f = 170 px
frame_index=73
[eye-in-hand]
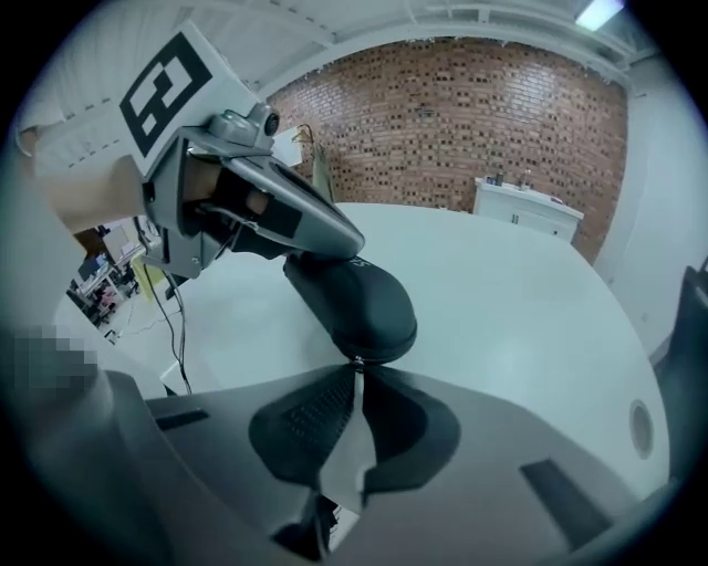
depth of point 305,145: 5 ft
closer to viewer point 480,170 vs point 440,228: Point 440,228
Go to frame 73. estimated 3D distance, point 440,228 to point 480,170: 6 ft
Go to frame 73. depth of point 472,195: 5 ft
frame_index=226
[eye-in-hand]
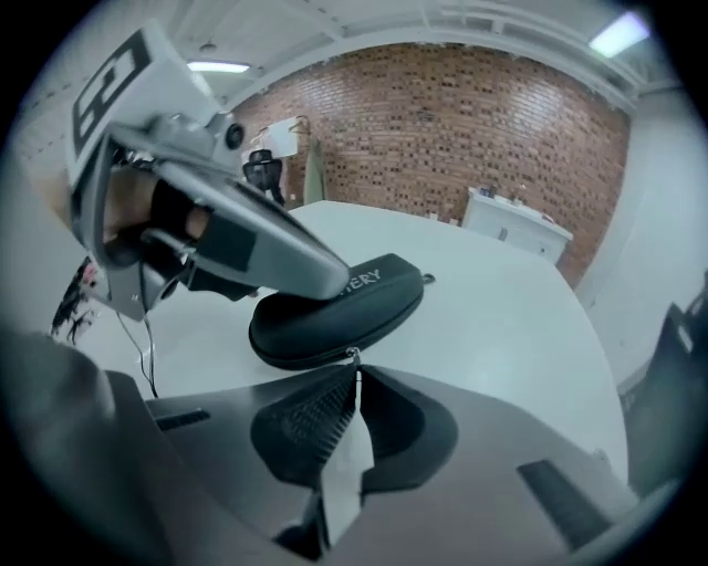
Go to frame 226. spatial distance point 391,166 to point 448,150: 2 ft
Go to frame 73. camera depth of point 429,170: 5 ft
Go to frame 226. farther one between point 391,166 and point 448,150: Point 391,166
